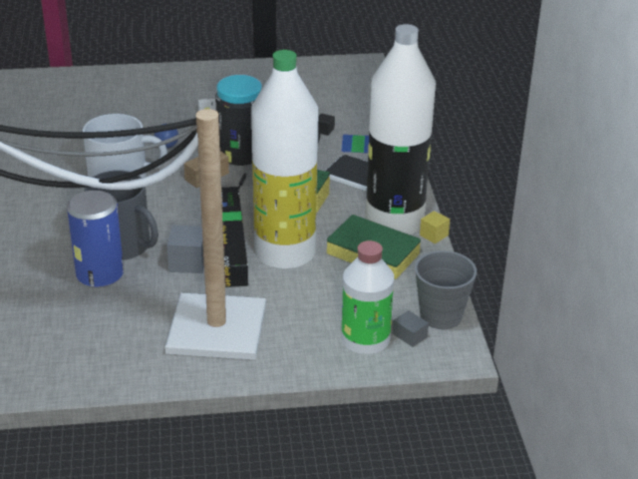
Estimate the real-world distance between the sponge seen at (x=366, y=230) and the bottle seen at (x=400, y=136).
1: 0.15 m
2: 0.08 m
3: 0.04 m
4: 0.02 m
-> 1
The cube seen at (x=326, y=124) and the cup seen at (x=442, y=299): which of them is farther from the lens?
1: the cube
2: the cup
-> 1
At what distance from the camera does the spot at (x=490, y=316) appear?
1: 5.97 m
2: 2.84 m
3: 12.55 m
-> 2
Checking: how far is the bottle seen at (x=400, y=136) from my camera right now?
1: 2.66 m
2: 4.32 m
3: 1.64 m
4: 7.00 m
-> 3
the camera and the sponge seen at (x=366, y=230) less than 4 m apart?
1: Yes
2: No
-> 1
